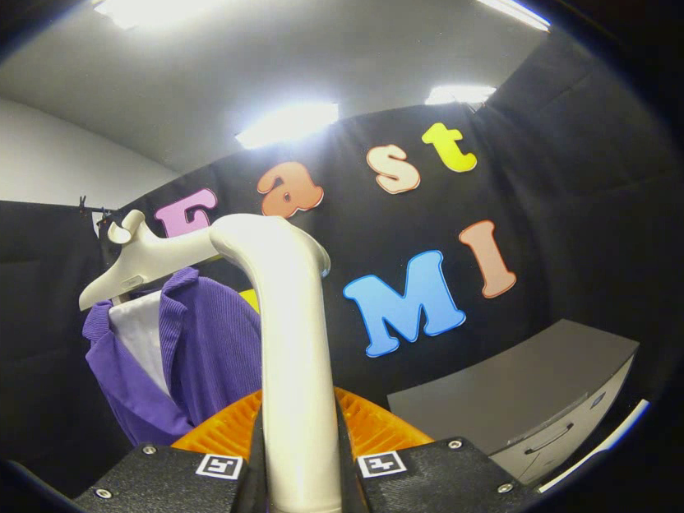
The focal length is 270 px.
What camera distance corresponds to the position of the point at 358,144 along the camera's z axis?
969 millimetres

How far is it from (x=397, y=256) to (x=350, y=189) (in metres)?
0.313

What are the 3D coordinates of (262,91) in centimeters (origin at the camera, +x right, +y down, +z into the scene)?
(-67.0, -184.8, 205.5)

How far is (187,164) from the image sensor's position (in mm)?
2833

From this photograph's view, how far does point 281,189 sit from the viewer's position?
94.9 centimetres

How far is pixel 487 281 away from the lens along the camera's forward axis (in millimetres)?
851

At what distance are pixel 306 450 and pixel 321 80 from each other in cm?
293.7

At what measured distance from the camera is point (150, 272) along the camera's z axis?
1.043ft

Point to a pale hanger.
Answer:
[134, 266]

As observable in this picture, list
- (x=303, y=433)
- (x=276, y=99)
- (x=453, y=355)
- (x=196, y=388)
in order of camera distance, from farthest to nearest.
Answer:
(x=276, y=99) > (x=453, y=355) > (x=196, y=388) > (x=303, y=433)

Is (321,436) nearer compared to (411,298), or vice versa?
(321,436)

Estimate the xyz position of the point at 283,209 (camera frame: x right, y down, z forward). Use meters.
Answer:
(-0.206, -0.197, 0.936)

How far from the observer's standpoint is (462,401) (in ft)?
1.338

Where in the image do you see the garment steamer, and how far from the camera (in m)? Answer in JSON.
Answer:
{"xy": [290, 361], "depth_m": 0.108}

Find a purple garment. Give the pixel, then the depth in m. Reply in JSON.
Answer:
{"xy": [200, 353], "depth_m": 0.276}

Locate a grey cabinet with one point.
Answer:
(520, 394)

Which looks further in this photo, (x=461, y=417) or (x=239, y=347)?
(x=461, y=417)

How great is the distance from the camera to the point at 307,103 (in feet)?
8.202

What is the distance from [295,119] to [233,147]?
884mm

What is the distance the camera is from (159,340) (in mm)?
288

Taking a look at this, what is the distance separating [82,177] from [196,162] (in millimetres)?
1839
